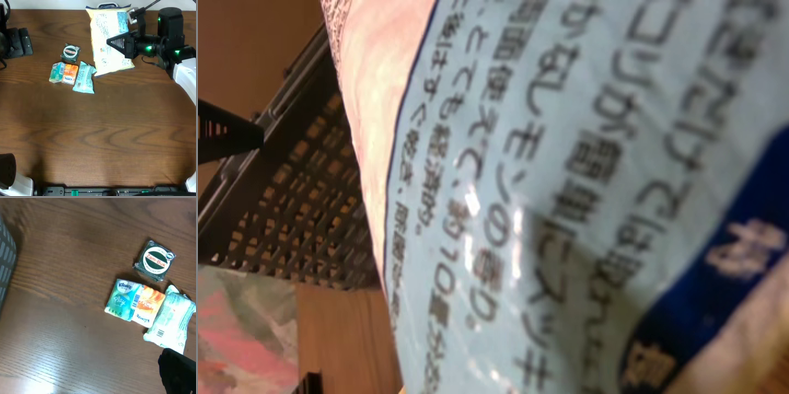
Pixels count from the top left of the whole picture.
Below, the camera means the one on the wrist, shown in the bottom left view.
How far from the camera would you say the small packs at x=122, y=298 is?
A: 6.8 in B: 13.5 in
B
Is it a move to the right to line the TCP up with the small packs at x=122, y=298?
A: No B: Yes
B
